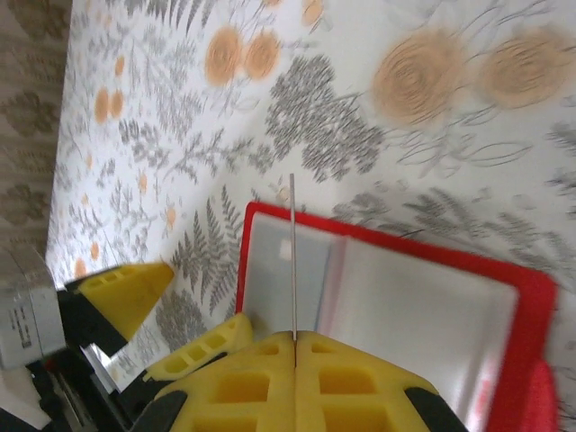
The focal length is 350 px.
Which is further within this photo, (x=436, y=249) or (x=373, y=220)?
(x=373, y=220)

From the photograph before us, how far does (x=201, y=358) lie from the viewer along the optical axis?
17.8 centimetres

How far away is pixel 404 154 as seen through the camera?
159 mm

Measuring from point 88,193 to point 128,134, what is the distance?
0.118 metres

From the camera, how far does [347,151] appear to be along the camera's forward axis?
0.178 meters

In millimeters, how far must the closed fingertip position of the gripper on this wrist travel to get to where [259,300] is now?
123

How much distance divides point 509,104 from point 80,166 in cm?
45.4

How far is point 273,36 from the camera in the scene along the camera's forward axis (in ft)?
0.703

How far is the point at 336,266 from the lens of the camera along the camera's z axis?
17.9cm

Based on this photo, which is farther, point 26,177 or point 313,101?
point 26,177

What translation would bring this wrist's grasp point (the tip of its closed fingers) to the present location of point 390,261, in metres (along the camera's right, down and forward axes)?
(0.044, -0.015, 0.067)

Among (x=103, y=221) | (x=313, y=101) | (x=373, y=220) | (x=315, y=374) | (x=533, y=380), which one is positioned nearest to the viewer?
(x=315, y=374)

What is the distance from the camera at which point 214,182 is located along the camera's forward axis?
0.251 meters

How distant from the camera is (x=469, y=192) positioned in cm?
14.0

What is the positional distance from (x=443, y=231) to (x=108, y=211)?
0.343 m

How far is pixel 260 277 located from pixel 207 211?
0.073 m

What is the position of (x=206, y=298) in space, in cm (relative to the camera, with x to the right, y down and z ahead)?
(-6.1, 6.0, 25.6)

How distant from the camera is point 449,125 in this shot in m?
0.146

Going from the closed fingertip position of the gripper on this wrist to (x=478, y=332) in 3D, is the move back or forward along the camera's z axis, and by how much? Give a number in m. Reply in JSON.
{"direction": "forward", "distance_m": 0.043}

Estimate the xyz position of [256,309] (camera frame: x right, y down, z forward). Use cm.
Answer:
(-2.1, 5.7, 21.5)

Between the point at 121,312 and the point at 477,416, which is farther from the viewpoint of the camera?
the point at 121,312

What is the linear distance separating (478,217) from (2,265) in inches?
7.92

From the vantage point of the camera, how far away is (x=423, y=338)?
0.151m

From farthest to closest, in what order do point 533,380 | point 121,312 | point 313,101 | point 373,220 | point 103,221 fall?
1. point 103,221
2. point 121,312
3. point 313,101
4. point 373,220
5. point 533,380

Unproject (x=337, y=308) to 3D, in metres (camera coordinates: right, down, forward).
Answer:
(0.024, 0.047, 0.179)

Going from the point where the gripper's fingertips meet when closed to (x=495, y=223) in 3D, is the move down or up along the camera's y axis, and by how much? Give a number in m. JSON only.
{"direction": "up", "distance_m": 0.033}

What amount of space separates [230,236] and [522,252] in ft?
0.548
